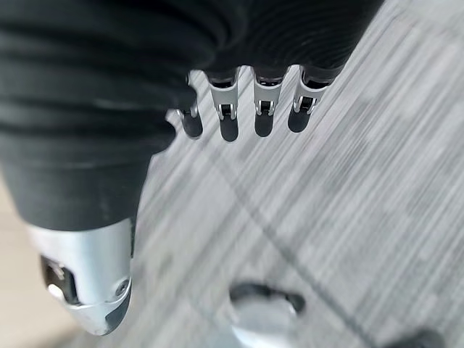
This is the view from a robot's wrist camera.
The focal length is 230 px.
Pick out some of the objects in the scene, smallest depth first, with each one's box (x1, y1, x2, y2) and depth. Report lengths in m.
- dark black object: [254, 111, 273, 137]; 0.183 m
- dark black object: [229, 282, 306, 314]; 0.559 m

